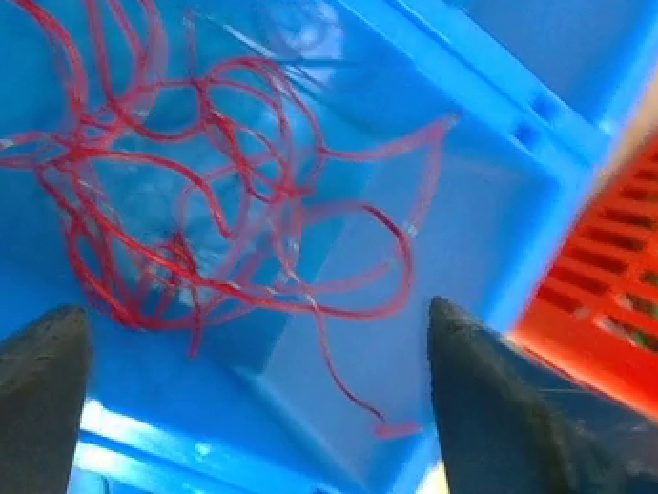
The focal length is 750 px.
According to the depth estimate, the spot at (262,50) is 314 mm from the camera.
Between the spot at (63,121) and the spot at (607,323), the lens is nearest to the spot at (63,121).
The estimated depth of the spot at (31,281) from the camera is 281 mm.
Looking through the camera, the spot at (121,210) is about 306 mm away.
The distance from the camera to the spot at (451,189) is 311 mm.
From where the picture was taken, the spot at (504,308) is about 272 mm away.
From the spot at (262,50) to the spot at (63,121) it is 88 mm.
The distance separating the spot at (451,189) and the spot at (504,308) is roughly 60 mm.
